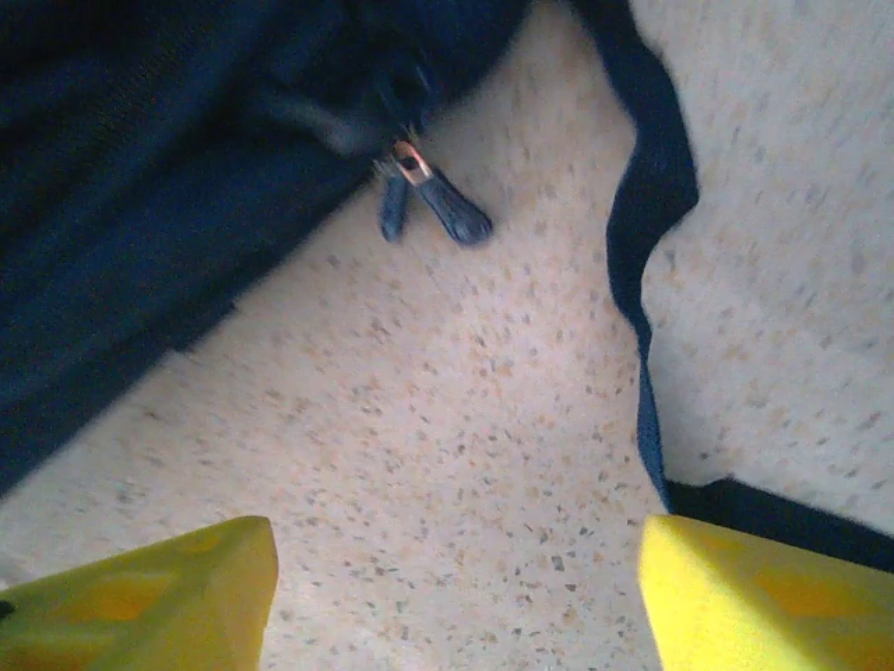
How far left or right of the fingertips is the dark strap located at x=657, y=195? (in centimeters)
Measured sideways from the fingers, the position of the dark strap located at x=657, y=195 is 5.7 centimetres right.
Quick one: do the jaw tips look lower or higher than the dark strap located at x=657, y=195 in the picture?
In the picture, the jaw tips appear lower than the dark strap located at x=657, y=195.
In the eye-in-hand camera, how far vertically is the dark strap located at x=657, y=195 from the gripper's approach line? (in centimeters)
In the gripper frame, the vertical correction needed to align with the dark strap located at x=657, y=195 is 4.1 centimetres up.
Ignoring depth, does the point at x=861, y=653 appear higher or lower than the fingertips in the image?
In the image, the point at x=861, y=653 appears lower than the fingertips.
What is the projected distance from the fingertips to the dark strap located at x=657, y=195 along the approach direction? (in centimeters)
Along the tool axis, the dark strap located at x=657, y=195 sits beyond the tool tip by 8.8 centimetres.
